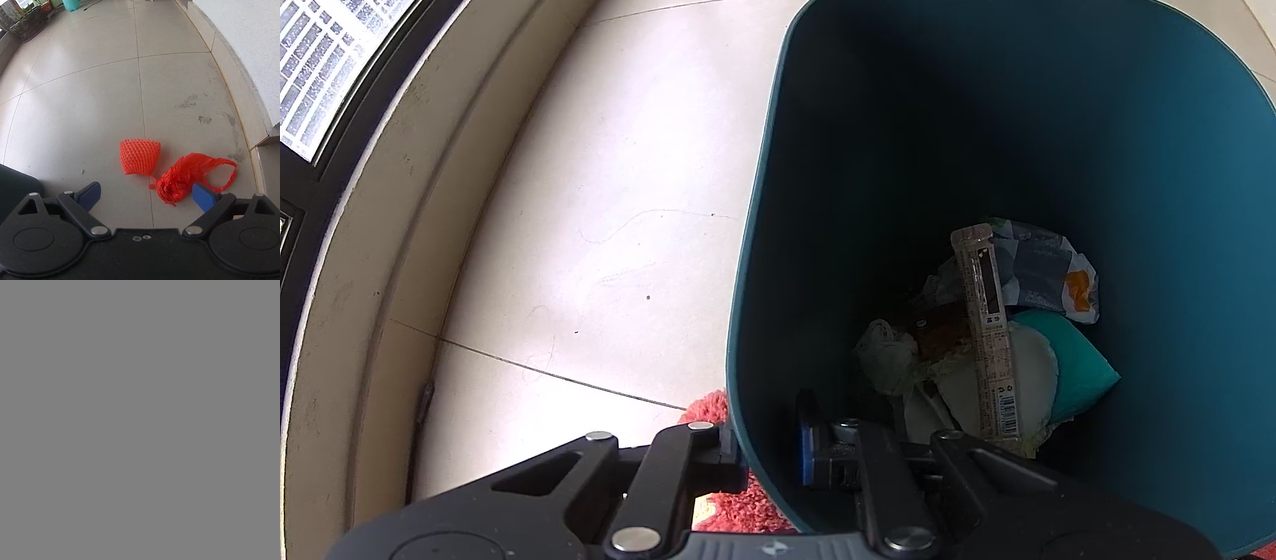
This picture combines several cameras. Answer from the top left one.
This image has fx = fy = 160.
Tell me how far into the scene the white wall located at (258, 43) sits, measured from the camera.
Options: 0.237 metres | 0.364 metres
0.237 metres
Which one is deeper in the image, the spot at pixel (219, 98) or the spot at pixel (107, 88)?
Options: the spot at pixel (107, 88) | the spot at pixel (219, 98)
the spot at pixel (107, 88)
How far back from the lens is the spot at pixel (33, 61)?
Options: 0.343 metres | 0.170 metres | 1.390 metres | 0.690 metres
0.690 metres
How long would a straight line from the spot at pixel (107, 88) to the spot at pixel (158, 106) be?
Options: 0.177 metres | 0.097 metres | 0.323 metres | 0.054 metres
0.177 metres
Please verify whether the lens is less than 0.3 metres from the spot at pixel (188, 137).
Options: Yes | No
No
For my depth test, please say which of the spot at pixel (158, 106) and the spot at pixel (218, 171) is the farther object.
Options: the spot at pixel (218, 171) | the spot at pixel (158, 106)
the spot at pixel (158, 106)
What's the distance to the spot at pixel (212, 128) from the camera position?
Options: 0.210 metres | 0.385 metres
0.385 metres
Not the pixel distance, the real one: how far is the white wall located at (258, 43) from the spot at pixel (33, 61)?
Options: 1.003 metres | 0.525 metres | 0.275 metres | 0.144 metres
1.003 metres
